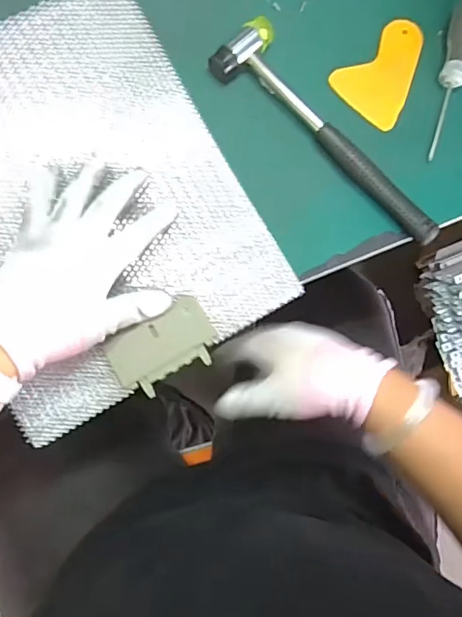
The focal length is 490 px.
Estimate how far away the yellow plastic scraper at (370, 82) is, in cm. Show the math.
Edge pixels: (421, 28), (352, 109)
True size ≈ 9.7 cm
Size in pixels = √((421 − 352)² + (109 − 28)²) = 106 px
Distance = focal length × true size / size in pixels = 490 × 9.7 / 106 = 44.8 cm
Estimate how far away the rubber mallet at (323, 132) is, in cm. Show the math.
Edge pixels: (242, 27), (425, 245)
True size ≈ 24.8 cm
Size in pixels = √((425 − 242)² + (245 − 27)²) = 285 px
Distance = focal length × true size / size in pixels = 490 × 24.8 / 285 = 42.6 cm
